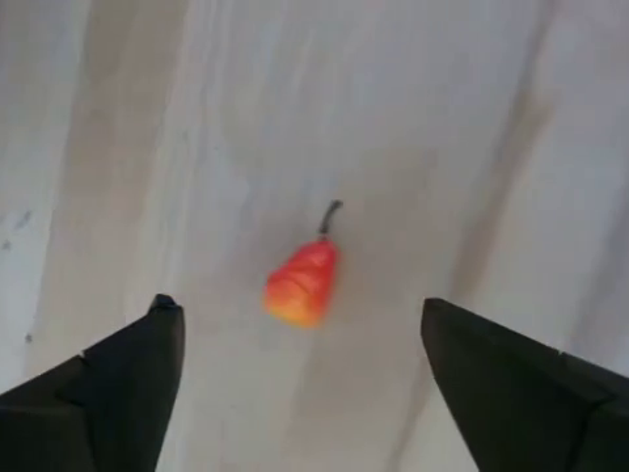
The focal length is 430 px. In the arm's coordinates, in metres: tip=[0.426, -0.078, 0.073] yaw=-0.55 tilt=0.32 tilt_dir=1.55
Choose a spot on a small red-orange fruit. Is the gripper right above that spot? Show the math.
Small red-orange fruit: at (302, 283)
Going straight down, the gripper lands at: (312, 280)
Offset right in the image ≈ -0.004 m
Offset up in the image ≈ -0.001 m
Image right, in the arm's axes = (cos(yaw), sin(yaw)) = (cos(-0.55), sin(-0.55)) = (0.853, -0.523)
Image up, in the arm's axes = (-sin(yaw), cos(yaw)) = (0.523, 0.853)
Move = offset right · image right + offset up · image up = -0.004 · (0.853, -0.523) + (-0.001) · (0.523, 0.853) = (-0.004, 0.001) m
Goal = tip + move = (0.426, -0.078) + (-0.004, 0.001) = (0.422, -0.077) m
Distance to move = √((-0.004)² + 0.001²) = 0.004 m
Lined up (within 0.02 m)? 0.004 < 0.02, so yes
